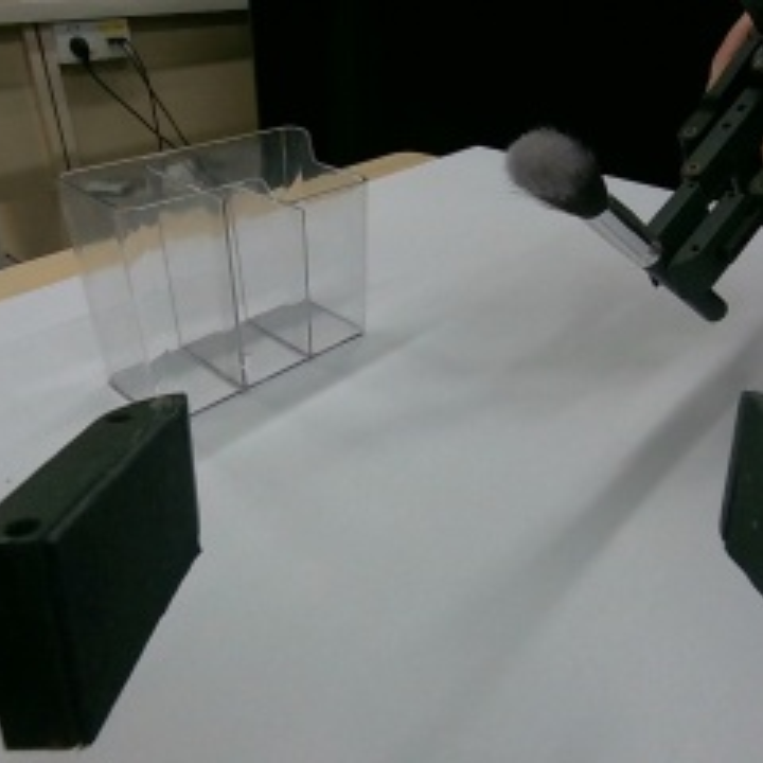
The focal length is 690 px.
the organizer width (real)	13.1 centimetres
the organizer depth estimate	28.2 centimetres
